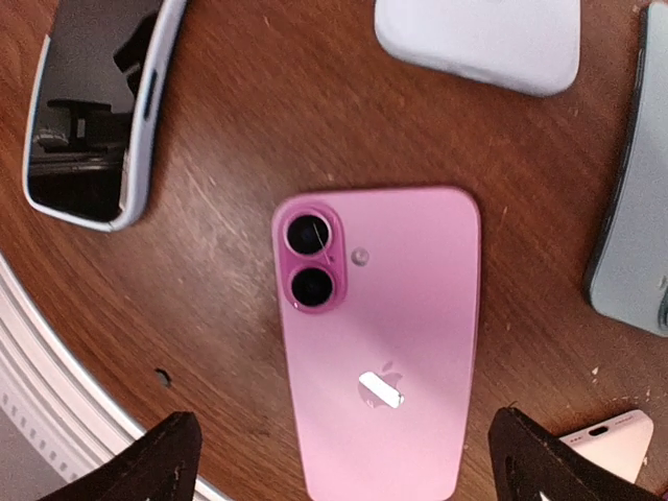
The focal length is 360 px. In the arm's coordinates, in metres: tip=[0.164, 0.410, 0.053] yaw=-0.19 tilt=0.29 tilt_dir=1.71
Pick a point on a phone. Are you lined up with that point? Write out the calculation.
Phone: at (379, 266)
Going straight down, the gripper lands at: (353, 380)
Offset right in the image ≈ 0.009 m
Offset up in the image ≈ 0.043 m
Image right, in the arm's axes = (cos(yaw), sin(yaw)) = (cos(-0.19), sin(-0.19)) = (0.982, -0.189)
Image up, in the arm's axes = (-sin(yaw), cos(yaw)) = (0.189, 0.982)
Move = offset right * image right + offset up * image up = 0.009 * (0.982, -0.189) + 0.043 * (0.189, 0.982) = (0.017, 0.041) m
New position = tip + move = (0.164, 0.410) + (0.017, 0.041) = (0.181, 0.451) m
Length of the move = sqrt(0.017^2 + 0.041^2) = 0.044 m
Lined up (within 0.02 m)? 0.044 >= 0.02, so no
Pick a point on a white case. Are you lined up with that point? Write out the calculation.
White case: at (514, 44)
Going straight down, the gripper lands at: (353, 380)
Offset right in the image ≈ 0.058 m
Offset up in the image ≈ 0.119 m
Image right, in the arm's axes = (cos(yaw), sin(yaw)) = (cos(-0.19), sin(-0.19)) = (0.982, -0.189)
Image up, in the arm's axes = (-sin(yaw), cos(yaw)) = (0.189, 0.982)
Move = offset right * image right + offset up * image up = 0.058 * (0.982, -0.189) + 0.119 * (0.189, 0.982) = (0.079, 0.106) m
New position = tip + move = (0.164, 0.410) + (0.079, 0.106) = (0.243, 0.516) m
Length of the move = sqrt(0.079^2 + 0.106^2) = 0.132 m
Lined up (within 0.02 m)? 0.132 >= 0.02, so no
